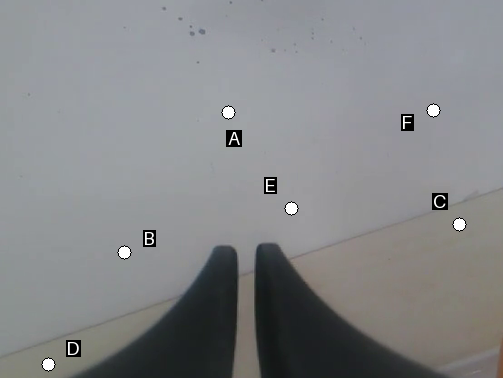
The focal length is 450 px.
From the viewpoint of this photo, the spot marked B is fifty-two centimetres away.
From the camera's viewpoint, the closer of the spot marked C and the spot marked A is the spot marked A.
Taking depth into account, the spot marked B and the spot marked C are forty-two centimetres apart.
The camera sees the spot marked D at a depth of fifty-five centimetres.
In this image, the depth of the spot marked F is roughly fifty-one centimetres.
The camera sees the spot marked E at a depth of fifty-four centimetres.
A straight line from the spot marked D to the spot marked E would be thirty-five centimetres long.
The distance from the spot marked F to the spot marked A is twenty-four centimetres.
